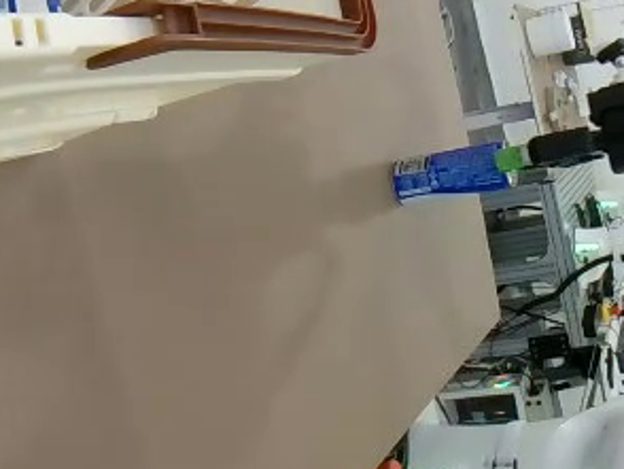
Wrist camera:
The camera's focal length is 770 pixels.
Question: Which object has the greater depth, the surface at x=425, y=461 or the surface at x=115, y=155?
Answer: the surface at x=425, y=461

Question: From where this photo was taken, how far away is the surface at x=565, y=391?
Answer: 315.0cm

Question: For this image, determine the depth of the surface at x=302, y=291.
Answer: 64.7cm

Question: From the camera, how far is the surface at x=542, y=346?
Answer: 281.8cm

Question: Guess how far the surface at x=223, y=170 is from the lens.
Answer: 57.7cm

Question: How far are the surface at x=223, y=170 and the surface at x=565, y=391 from each other?
Answer: 291.2cm

